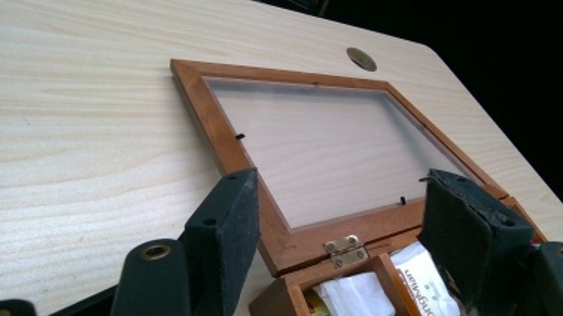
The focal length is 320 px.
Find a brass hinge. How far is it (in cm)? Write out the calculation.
Position in the image: (347, 252)
Endpoints: (342, 239), (350, 264)
Span in the image = √((350 − 342)² + (264 − 239)²) = 26 px
True span ≈ 1.5 cm
Distance from the camera = focal length × true span / span in the image = 320 × 1.5 / 26 = 18.5 cm
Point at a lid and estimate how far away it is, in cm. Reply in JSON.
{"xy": [340, 143], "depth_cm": 30.2}
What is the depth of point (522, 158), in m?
0.517
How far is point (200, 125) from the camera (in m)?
0.213
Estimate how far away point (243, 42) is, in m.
0.335
